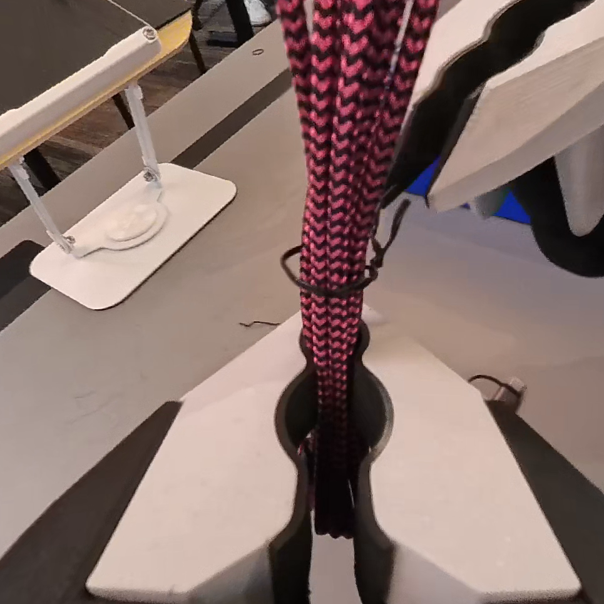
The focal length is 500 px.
**Question:** Could you estimate how far the point at (308, 396) is from the camera?
**Answer:** Depth: 10.5 centimetres.

**Question:** What's the distance from my viewpoint to the point at (126, 494)?
**Answer:** Somewhere near 7.5 centimetres.

**Question:** At what distance from the camera does the point at (93, 238) appear?
**Answer:** I'd estimate 62.8 centimetres.

**Question:** Depth of the point at (149, 385) from the viewer?
**Answer:** That's 45.9 centimetres.

**Question:** What distance separates the point at (428, 280) from the camera?
**Answer:** 46.1 centimetres.

**Question:** Distance of the point at (51, 27) from the lens?
**Answer:** It's 49.8 centimetres away.

**Question:** What is the depth value of the point at (191, 285)?
**Answer:** It's 53.7 centimetres away.

**Question:** So how far is the point at (51, 27) from the point at (93, 238)?
**Answer:** Estimated: 21.5 centimetres.

